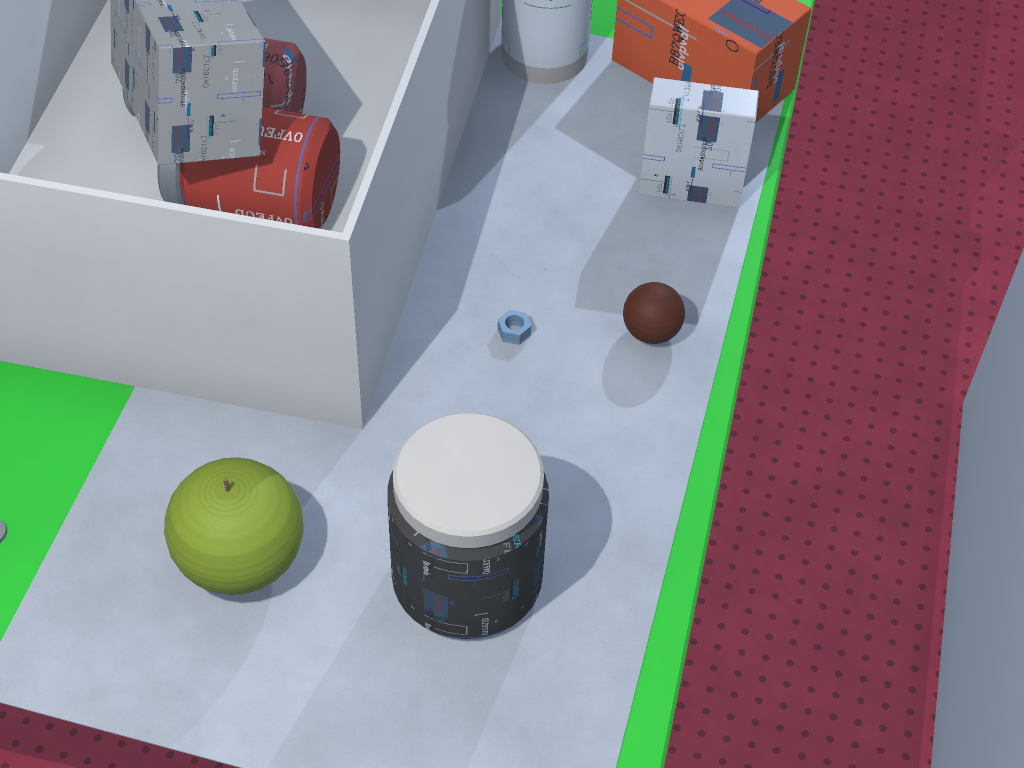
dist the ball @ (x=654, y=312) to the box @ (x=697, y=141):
138 mm.
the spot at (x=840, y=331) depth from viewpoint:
1929 mm.
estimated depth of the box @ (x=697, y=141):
1116 mm.
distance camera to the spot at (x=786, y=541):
1748 mm.
